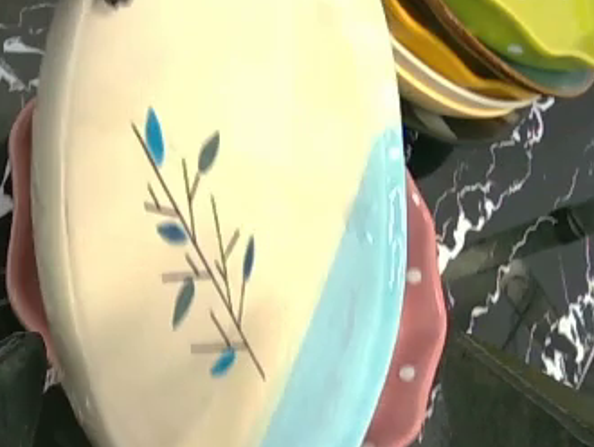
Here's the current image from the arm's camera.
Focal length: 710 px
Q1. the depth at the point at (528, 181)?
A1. 44.9cm

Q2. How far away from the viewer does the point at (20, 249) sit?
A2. 21.1cm

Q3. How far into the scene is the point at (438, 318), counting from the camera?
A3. 31.7cm

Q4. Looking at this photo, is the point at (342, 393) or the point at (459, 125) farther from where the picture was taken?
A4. the point at (459, 125)

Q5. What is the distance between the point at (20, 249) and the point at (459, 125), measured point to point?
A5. 23.5cm

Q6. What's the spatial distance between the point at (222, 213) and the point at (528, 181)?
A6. 30.6cm

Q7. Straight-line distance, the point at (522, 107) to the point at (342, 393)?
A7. 22.0cm

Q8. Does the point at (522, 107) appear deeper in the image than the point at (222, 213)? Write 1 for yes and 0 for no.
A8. 1

